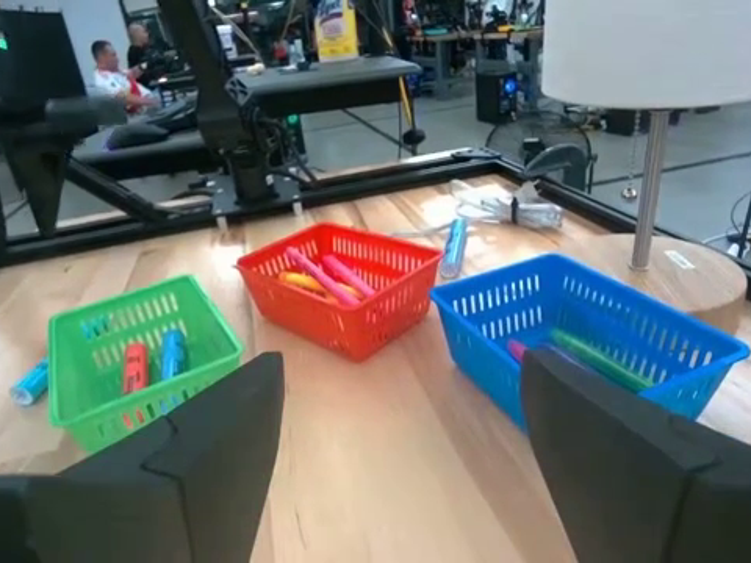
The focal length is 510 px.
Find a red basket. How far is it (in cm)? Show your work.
Location: (390, 263)
Edge pixels: (238, 263), (424, 312)
Apparent size = √((424 - 238)² + (312 - 263)²) = 192 px
Actual size ≈ 17.0 cm
Depth = focal length · actual size / apparent size = 510 · 17.0 / 192 = 45.2 cm
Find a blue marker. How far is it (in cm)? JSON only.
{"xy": [28, 390], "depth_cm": 38.9}
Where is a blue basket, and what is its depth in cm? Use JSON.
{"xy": [540, 296], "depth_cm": 38.6}
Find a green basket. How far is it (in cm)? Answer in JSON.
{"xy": [91, 330], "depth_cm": 40.5}
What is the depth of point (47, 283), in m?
0.608
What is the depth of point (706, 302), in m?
0.347
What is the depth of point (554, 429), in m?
0.090
